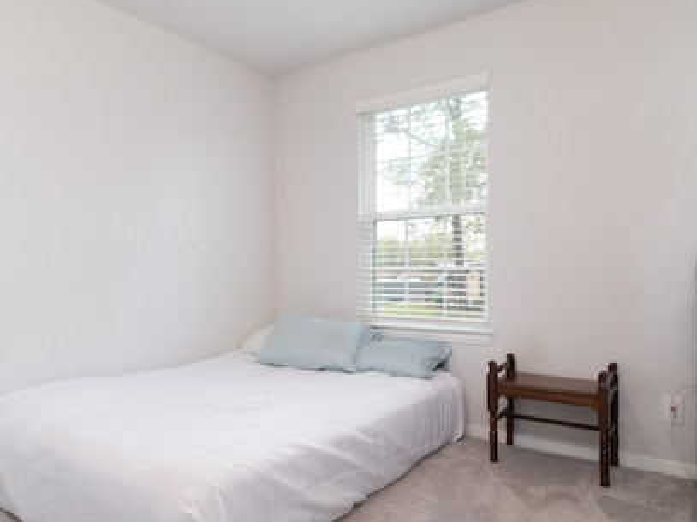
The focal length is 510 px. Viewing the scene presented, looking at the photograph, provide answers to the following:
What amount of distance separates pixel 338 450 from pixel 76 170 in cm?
213

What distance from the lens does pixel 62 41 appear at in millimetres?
2857

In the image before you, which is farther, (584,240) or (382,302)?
(382,302)

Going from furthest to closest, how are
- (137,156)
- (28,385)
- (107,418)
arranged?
(137,156), (28,385), (107,418)

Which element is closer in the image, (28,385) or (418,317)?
(28,385)

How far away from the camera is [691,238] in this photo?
2559 millimetres

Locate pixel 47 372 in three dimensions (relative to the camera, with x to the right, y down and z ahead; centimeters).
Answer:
(-162, 60, 271)

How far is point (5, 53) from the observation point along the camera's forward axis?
2623mm

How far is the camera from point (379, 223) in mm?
3700

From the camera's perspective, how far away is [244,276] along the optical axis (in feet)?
12.8

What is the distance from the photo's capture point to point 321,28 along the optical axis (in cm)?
338

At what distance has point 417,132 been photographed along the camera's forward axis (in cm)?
351

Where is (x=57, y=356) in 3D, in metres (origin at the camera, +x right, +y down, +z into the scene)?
(-1.59, 0.53, 2.76)

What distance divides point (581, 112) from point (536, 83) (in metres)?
0.32

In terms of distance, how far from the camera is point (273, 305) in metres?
4.15

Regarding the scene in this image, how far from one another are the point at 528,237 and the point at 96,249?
252cm

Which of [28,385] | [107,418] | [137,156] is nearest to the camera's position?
[107,418]

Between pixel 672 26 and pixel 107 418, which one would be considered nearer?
pixel 107 418

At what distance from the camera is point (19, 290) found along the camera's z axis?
2.63 meters

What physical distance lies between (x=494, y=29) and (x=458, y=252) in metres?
1.35

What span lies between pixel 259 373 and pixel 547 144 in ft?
7.06

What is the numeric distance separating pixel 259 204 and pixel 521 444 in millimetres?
2533

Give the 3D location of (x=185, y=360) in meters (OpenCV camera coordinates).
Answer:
(-1.11, 0.68, 3.45)
